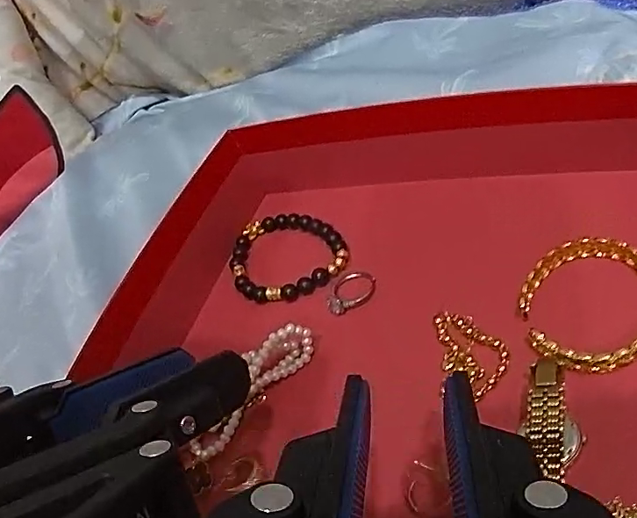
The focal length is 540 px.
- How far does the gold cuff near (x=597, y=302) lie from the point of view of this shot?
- about 0.185m
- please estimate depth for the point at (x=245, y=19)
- about 0.414m
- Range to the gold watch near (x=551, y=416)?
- about 0.154m
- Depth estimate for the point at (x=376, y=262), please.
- about 0.248m
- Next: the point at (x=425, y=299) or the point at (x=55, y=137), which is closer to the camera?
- the point at (x=425, y=299)
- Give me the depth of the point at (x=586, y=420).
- about 0.158m
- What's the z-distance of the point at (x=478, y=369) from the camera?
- about 0.189m
